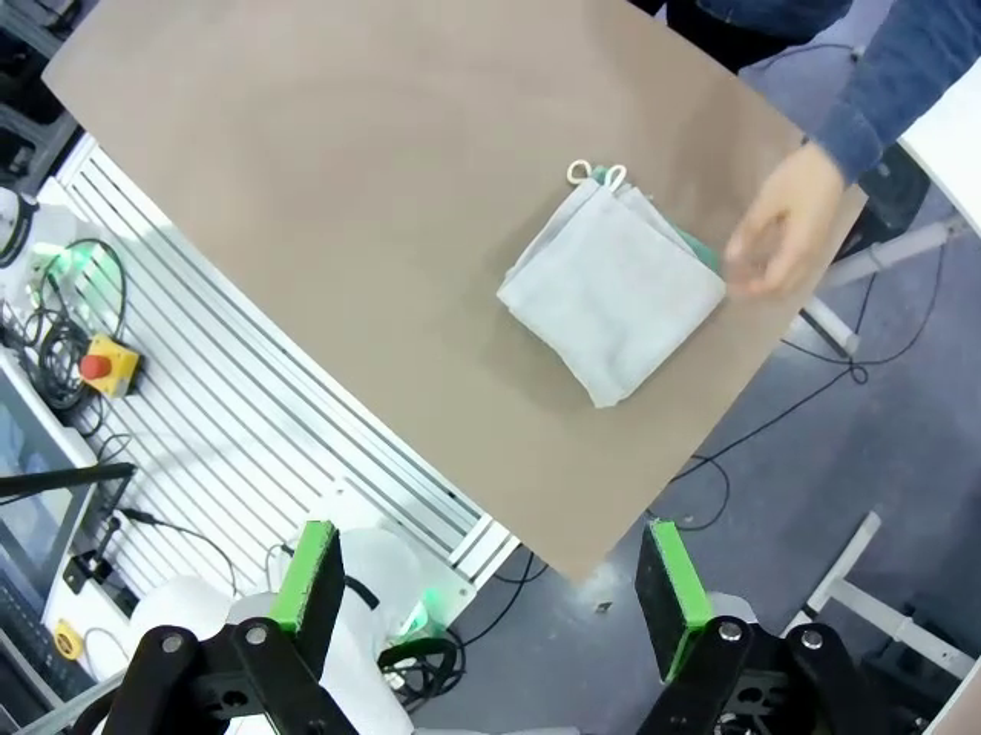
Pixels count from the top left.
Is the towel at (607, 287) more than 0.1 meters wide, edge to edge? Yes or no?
Yes.

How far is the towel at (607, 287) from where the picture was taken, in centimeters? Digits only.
52.7

